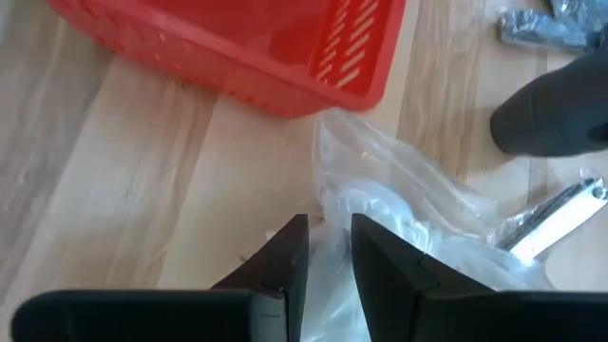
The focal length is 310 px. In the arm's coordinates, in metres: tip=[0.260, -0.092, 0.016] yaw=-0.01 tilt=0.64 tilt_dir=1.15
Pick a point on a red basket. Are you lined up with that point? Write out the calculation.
Red basket: at (294, 55)
Where the gripper would land if lowered straight down: (310, 231)
Gap right in the image ≈ -0.009 m
Gap up in the image ≈ 0.082 m
Image right, in the arm's axes = (cos(yaw), sin(yaw)) = (cos(-0.01), sin(-0.01)) = (1.000, -0.010)
Image up, in the arm's axes = (-sin(yaw), cos(yaw)) = (0.010, 1.000)
Move = gap right × image right + gap up × image up = -0.009 × (1.000, -0.010) + 0.082 × (0.010, 1.000) = (-0.008, 0.082) m
New position = tip + move = (0.260, -0.092) + (-0.008, 0.082) = (0.252, -0.010) m
Distance to move = √((-0.008)² + 0.082²) = 0.082 m
Lined up (within 0.02 m)? 0.082 ≥ 0.02, so no
